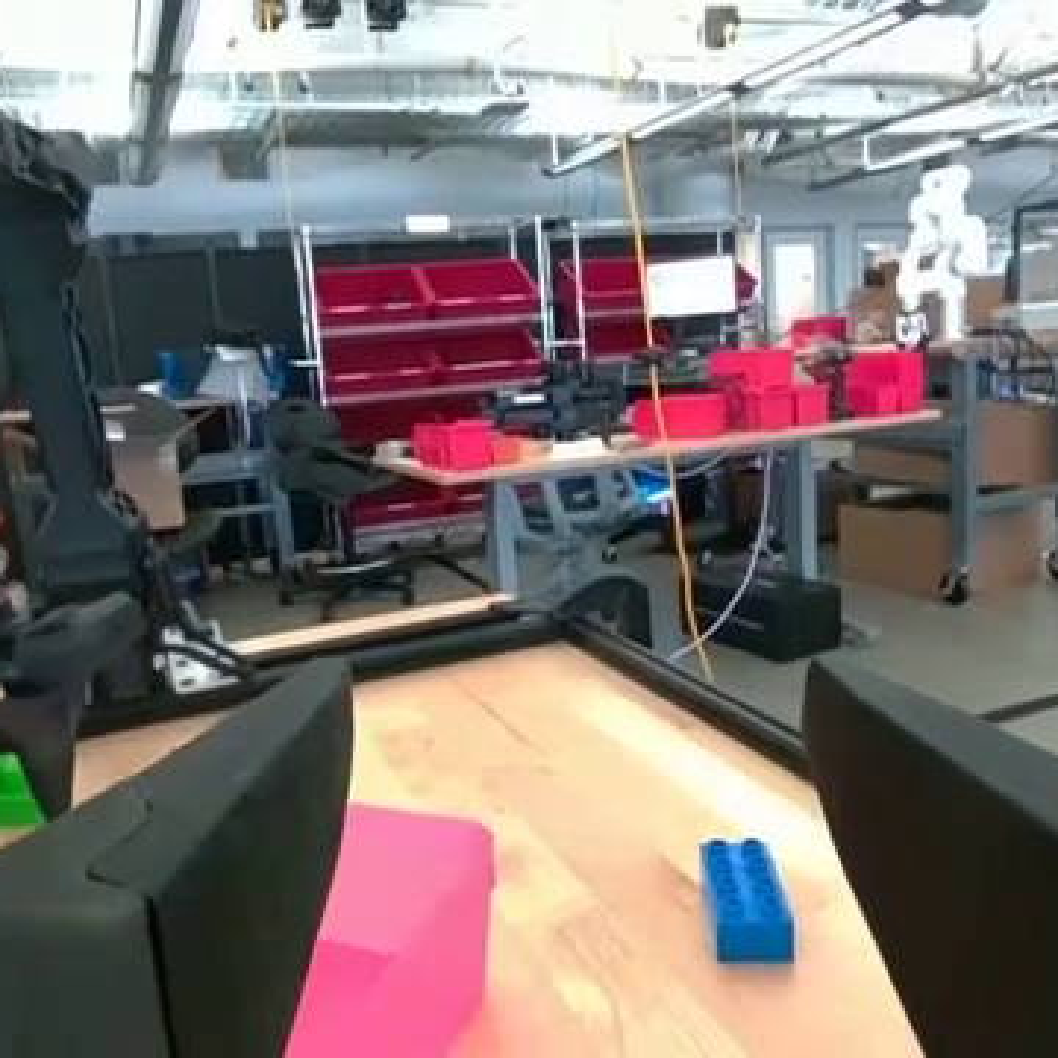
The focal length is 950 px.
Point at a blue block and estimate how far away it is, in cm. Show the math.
Location: (747, 900)
Opposite edges: (707, 906), (786, 898)
Size in pixels = √((786 − 707)² + (906 − 898)²) = 79 px
Physical size ≈ 3.3 cm
Distance = focal length × physical size ÷ size in pixels = 950 × 3.3 ÷ 79 = 39.7 cm
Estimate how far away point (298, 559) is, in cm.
427.2
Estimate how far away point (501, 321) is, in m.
4.422
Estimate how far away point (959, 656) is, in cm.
304.5
